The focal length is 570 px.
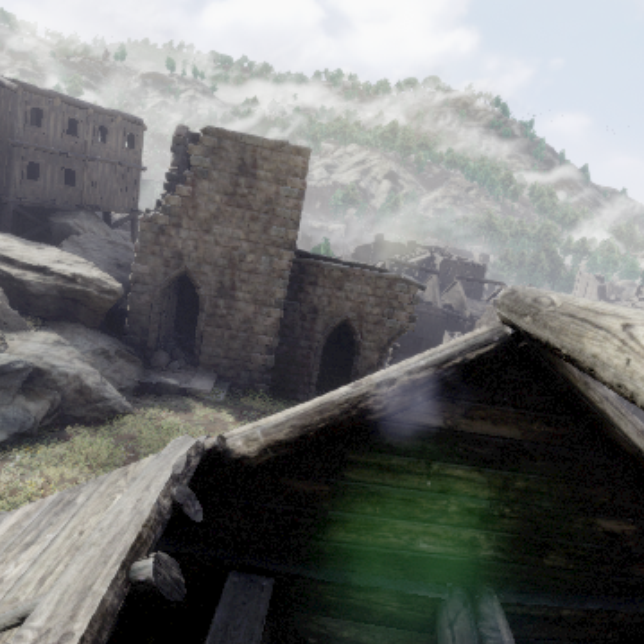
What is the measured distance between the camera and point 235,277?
79.5 ft

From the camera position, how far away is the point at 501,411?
16.8 feet

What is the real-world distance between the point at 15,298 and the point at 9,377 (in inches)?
255

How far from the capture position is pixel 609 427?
4970 mm

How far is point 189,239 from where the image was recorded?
2389 centimetres

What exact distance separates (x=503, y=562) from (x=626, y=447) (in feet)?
5.25

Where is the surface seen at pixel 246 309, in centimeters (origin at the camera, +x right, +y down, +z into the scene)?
(-294, -53, 2452)

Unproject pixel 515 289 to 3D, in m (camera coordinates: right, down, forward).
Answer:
(1.80, -0.29, 5.07)

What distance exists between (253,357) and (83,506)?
20.2 metres

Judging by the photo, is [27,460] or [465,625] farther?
[27,460]

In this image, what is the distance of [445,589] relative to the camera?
5.32m

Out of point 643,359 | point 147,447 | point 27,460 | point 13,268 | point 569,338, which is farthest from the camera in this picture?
point 13,268

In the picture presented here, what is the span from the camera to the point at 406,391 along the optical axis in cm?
494

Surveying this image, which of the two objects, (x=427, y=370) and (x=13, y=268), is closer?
(x=427, y=370)

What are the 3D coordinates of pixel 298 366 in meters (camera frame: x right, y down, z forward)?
(-0.86, 2.01, 26.27)

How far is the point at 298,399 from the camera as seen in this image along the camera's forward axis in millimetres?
25378

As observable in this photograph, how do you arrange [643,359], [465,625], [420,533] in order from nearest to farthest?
[643,359] → [465,625] → [420,533]

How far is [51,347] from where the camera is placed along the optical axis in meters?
20.2

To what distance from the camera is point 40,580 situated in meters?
3.77

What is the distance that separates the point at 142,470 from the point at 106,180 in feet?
116

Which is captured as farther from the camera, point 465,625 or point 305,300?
point 305,300

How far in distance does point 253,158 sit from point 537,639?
2086 cm

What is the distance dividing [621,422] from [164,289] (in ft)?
70.4
